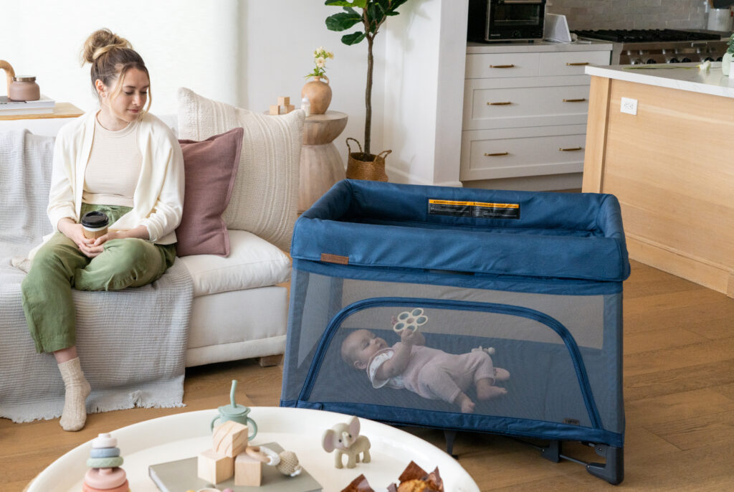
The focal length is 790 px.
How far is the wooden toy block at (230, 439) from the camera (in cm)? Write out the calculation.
Opposite edges: (230, 420), (230, 457)
Physical span ≈ 6.2 cm
Span in the image = 457 - 420 = 37 px
Distance = focal length · physical span / span in the image = 790 · 6.2 / 37 = 132.4 cm
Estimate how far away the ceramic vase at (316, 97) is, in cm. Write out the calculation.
Opposite edges: (316, 76), (316, 114)
Physical span ≈ 20.8 cm
Span in the image = 114 - 76 = 38 px
Distance = focal length · physical span / span in the image = 790 · 20.8 / 38 = 432.4 cm
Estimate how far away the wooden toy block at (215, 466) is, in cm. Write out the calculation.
Opposite edges: (197, 467), (234, 467)
Physical span ≈ 6.1 cm
Span in the image = 234 - 197 = 37 px
Distance = focal length · physical span / span in the image = 790 · 6.1 / 37 = 130.2 cm
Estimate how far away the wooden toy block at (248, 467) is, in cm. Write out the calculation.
Opposite edges: (245, 452), (245, 486)
Physical span ≈ 5.6 cm
Span in the image = 486 - 452 = 34 px
Distance = focal length · physical span / span in the image = 790 · 5.6 / 34 = 130.1 cm
